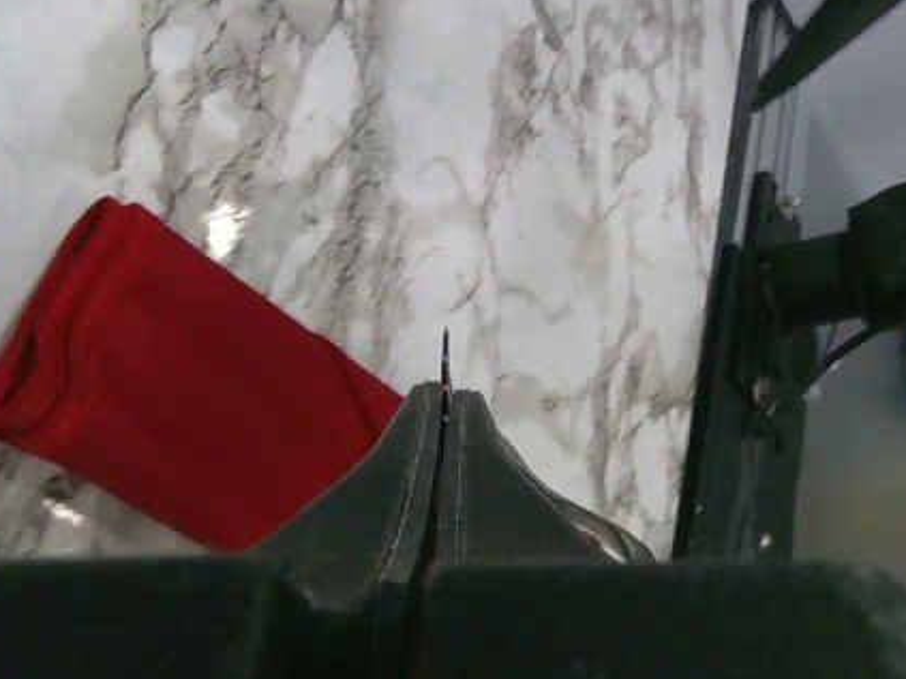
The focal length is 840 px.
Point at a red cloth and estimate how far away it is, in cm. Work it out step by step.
Location: (148, 375)
Opposite edges: (124, 501), (251, 289)
Size in pixels = √((251 − 124)² + (501 − 289)²) = 247 px
Real size ≈ 7.3 cm
Distance from the camera = focal length × real size ÷ size in pixels = 840 × 7.3 ÷ 247 = 24.8 cm
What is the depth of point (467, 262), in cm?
37.0
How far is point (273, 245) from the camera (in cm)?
29.1
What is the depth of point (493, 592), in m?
0.03
